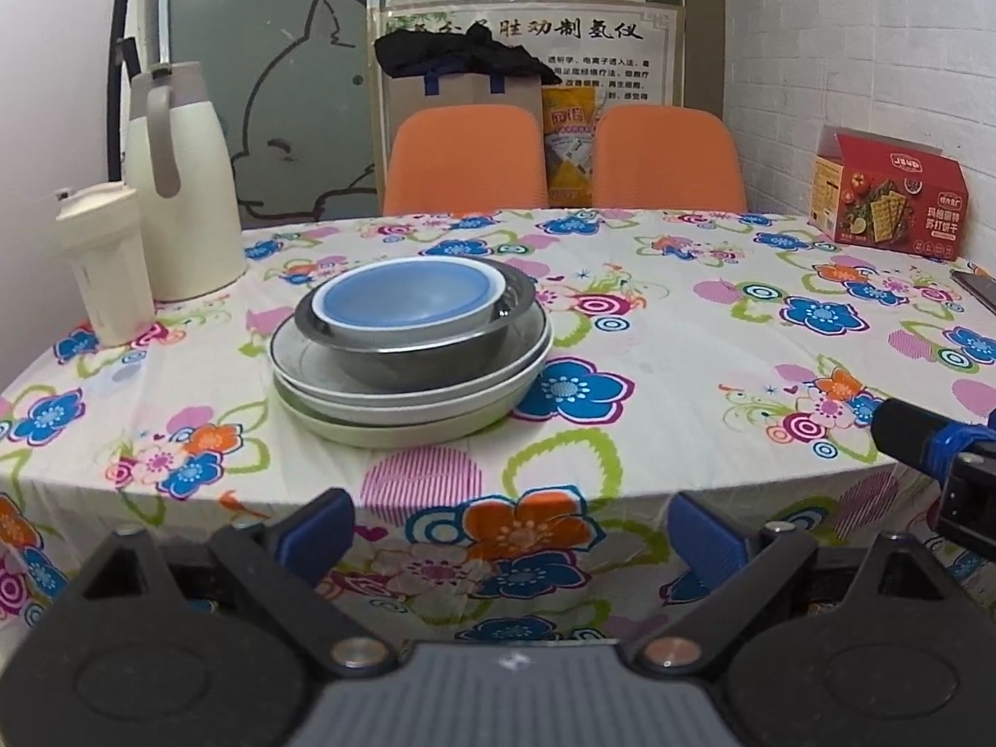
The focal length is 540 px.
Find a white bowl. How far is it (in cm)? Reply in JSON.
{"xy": [400, 301], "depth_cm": 35.8}
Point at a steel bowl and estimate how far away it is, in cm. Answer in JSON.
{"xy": [456, 359], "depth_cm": 27.9}
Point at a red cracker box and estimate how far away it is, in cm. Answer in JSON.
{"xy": [879, 191], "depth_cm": 60.4}
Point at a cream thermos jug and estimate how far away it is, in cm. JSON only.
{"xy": [177, 165], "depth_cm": 44.1}
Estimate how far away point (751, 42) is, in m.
1.223
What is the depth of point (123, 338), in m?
0.414
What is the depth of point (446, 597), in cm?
28.7
